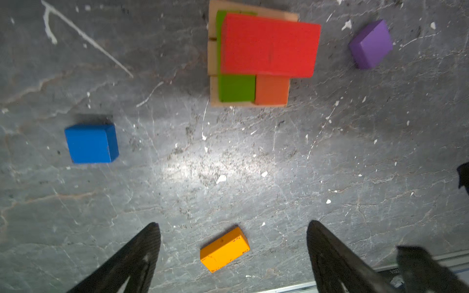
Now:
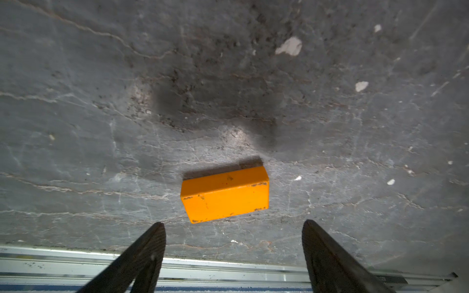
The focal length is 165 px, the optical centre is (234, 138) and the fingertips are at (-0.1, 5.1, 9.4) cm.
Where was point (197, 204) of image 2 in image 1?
[210, 260]
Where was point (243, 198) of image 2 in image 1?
[233, 249]
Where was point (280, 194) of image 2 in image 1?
[259, 236]
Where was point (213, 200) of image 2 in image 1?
[217, 256]
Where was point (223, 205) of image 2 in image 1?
[223, 257]
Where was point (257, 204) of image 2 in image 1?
[242, 249]
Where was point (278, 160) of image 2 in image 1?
[245, 220]
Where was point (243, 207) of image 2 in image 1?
[235, 254]
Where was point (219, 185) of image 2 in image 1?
[217, 247]
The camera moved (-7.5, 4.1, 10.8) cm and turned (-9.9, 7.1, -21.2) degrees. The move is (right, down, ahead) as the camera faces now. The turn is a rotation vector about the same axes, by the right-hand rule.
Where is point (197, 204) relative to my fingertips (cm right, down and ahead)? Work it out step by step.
Same point in image 1: (210, 260)
Lens distortion: small
Corrected for the turn = (210, 260) rotated by (9.9, -7.1, 21.2) degrees = (157, 206)
Disparity in x = 157 − 197 = -40 px
Pixels from centre = 157 − 234 = -77 px
Depth = (focal length × move right − pixels from centre × move ahead) / disparity = (165 × (-7.5) − (-77) × 10.8) / (-40) = (-1237.5 − (-831.6)) / (-40) = -405.9 / (-40) = 10.1 cm
Right of the camera ≈ -2.3 cm
Down from the camera ≈ 3.8 cm
From the fingertips = (right, down, depth) − fingertips = (-2.3, 3.8, 10.1) − (-0.1, 5.1, 9.4) = (-2.2, -1.3, 0.7) cm
Would closing now pinch that exact spot? maybe
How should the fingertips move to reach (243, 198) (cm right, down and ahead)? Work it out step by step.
Same point in image 1: (233, 249)
Lens distortion: small
Corrected for the turn = (233, 249) rotated by (9.9, -7.1, 21.2) degrees = (181, 203)
Disparity in x = 181 − 243 = -62 px
Pixels from centre = 181 − 234 = -53 px
Depth = (focal length × move right − pixels from centre × move ahead) / disparity = (165 × (-7.5) − (-53) × 10.8) / (-62) = (-1237.5 − (-572.4)) / (-62) = -665.1 / (-62) = 10.7 cm
Right of the camera ≈ 0.6 cm
Down from the camera ≈ 3.7 cm
From the fingertips = (right, down, depth) − fingertips = (0.6, 3.7, 10.7) − (-0.1, 5.1, 9.4) = (0.7, -1.4, 1.3) cm
Would closing now pinch that exact spot? no
